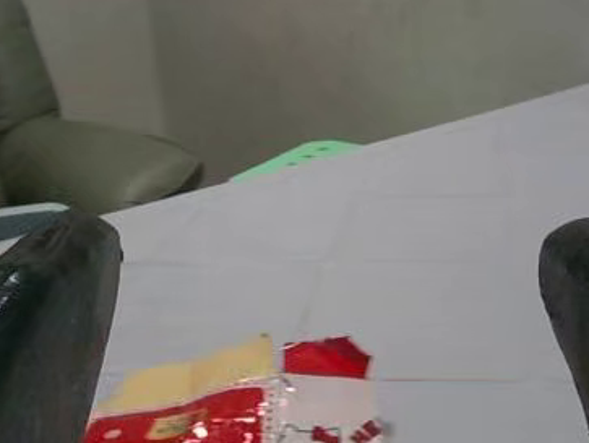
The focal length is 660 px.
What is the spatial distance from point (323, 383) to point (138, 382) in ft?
0.29

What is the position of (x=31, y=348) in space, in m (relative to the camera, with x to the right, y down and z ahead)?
(-0.028, 0.013, 0.069)

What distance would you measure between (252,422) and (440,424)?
0.251 ft

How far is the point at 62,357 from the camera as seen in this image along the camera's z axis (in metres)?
0.08

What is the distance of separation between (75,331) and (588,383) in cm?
6.8

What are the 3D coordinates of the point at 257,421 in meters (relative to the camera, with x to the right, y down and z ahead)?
(-0.015, 0.077, 0.257)

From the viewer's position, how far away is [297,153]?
1.02m

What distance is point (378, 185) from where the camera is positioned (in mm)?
517

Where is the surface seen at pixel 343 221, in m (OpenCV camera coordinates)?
(0.033, 0.000, 0.458)

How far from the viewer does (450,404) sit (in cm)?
28.0

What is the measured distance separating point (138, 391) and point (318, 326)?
0.10m

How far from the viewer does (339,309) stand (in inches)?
13.90

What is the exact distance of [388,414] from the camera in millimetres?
277

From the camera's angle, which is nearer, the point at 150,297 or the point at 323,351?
the point at 323,351

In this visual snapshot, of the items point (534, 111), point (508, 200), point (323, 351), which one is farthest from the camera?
point (534, 111)

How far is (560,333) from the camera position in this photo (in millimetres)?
101

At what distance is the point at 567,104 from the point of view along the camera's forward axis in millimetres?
792

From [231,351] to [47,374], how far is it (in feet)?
0.80

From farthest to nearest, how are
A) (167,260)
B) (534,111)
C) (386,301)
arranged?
(534,111) → (167,260) → (386,301)

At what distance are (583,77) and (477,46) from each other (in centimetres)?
15.3

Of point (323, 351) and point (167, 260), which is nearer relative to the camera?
point (323, 351)

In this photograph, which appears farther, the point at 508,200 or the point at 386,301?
the point at 508,200

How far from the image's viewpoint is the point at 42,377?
0.237ft
